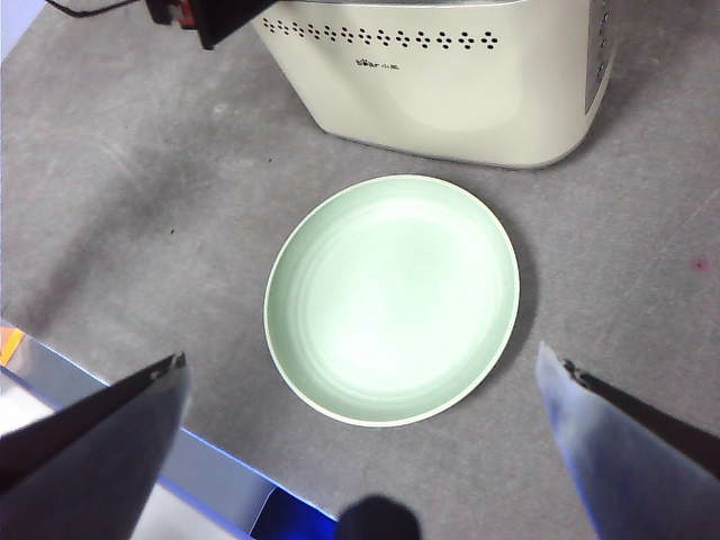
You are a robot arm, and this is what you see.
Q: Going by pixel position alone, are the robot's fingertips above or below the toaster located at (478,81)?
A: below
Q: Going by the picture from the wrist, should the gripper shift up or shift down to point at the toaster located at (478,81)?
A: up
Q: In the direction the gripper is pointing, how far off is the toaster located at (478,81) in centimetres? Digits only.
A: 22.3
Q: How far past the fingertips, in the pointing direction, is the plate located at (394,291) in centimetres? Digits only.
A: 25.4
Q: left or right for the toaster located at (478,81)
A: right
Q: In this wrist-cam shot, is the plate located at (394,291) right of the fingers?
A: yes
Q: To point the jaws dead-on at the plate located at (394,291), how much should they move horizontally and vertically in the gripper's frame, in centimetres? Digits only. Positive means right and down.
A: (2.1, 9.1)
